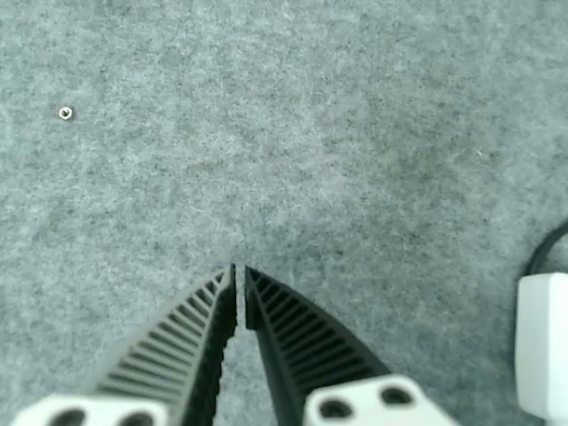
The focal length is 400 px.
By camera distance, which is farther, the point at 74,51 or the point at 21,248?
the point at 74,51

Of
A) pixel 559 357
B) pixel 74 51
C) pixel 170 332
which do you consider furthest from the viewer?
pixel 74 51

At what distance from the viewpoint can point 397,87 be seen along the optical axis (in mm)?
183

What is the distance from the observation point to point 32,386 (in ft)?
0.488

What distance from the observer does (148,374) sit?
3.28 inches

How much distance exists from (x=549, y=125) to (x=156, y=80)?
0.178 meters

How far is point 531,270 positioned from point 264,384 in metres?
0.117

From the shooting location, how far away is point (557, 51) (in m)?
0.192

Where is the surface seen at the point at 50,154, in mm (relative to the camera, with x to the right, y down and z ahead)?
(-97, -25, 169)

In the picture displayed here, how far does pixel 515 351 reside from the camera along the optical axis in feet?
0.522

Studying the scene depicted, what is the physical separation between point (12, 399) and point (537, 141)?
0.239 meters

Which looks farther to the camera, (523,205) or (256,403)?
(523,205)

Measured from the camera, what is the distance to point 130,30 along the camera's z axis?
0.184 metres

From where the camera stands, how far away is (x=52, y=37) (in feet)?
0.594

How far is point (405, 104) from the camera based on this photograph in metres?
0.181

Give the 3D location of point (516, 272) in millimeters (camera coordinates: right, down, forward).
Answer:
(97, 24, 166)

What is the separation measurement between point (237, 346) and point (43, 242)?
8.7 centimetres

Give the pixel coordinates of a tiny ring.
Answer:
[64, 113]
